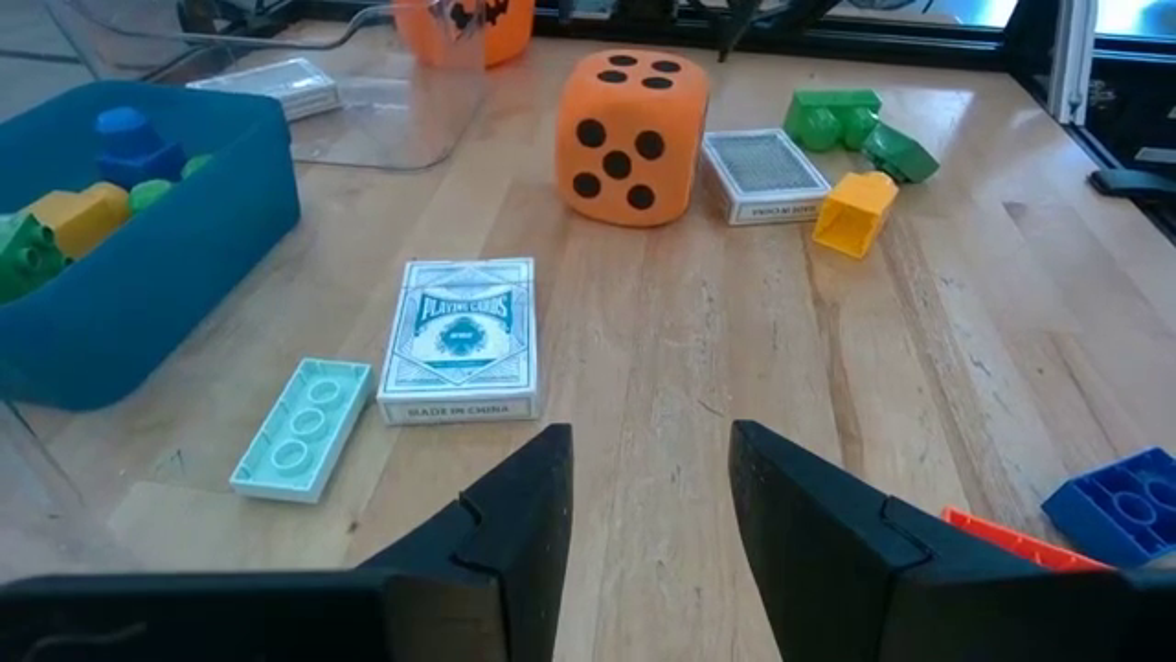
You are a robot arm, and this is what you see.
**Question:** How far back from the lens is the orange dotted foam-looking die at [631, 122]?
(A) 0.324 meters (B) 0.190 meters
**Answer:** (A)

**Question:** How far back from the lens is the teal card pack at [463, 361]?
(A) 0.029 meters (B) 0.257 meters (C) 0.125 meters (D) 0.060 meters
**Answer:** (B)

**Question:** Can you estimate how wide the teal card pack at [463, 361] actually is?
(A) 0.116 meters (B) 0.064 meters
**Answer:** (B)

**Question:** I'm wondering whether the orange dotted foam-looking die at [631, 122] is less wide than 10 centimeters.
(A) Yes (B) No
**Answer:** (A)

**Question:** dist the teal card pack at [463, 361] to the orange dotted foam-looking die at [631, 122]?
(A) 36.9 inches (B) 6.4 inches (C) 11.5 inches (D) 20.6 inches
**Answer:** (B)

